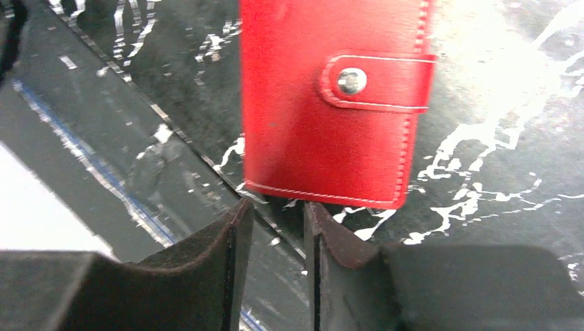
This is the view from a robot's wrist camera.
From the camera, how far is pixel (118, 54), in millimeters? Pixel (118, 54) sits about 170 millimeters away.
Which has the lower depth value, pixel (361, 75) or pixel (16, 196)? Pretty sure it's pixel (361, 75).
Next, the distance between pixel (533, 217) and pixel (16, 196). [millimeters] ~351 millimeters
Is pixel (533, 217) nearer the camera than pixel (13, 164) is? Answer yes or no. yes
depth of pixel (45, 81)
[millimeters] Close to 196 millimeters.
